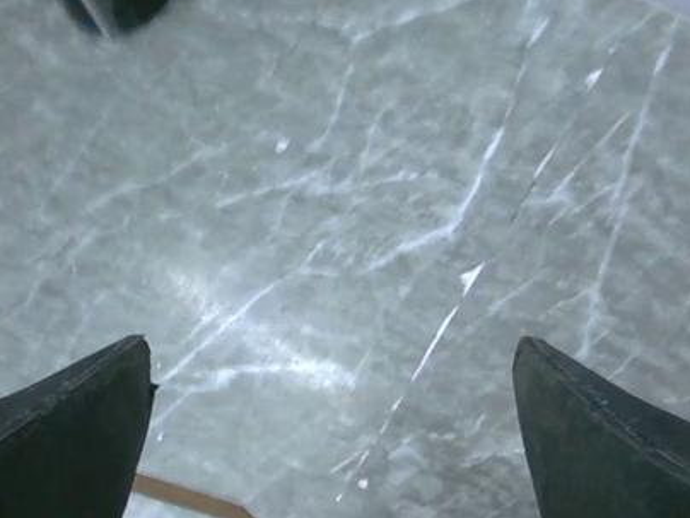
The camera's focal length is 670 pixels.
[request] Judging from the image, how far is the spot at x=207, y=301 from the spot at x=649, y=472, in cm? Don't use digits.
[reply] forty-three centimetres
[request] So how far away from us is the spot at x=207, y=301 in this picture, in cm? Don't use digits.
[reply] forty-nine centimetres
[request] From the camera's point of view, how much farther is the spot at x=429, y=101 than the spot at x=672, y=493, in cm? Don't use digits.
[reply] forty-six centimetres
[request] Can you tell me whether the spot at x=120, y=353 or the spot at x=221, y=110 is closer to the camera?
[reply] the spot at x=120, y=353
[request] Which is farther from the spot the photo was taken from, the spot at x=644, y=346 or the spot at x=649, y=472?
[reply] the spot at x=644, y=346
